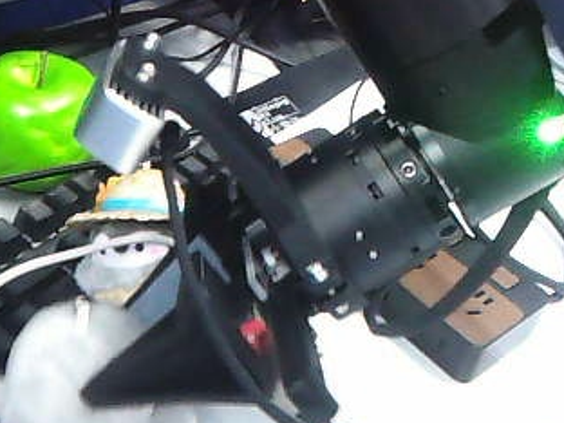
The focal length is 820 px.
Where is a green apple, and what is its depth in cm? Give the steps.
Location: (28, 105)
Endpoints: (29, 49), (29, 172)
Size in the image = 172 - 49 = 123 px
True size ≈ 7.5 cm
Depth = focal length · true size / size in the image = 820 · 7.5 / 123 = 50.0 cm
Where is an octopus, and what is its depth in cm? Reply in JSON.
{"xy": [58, 411], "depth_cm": 31.7}
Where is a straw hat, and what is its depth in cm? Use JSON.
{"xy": [131, 212], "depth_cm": 36.9}
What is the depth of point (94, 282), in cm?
38.5
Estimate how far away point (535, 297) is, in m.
0.467
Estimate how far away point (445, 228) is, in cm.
28.4
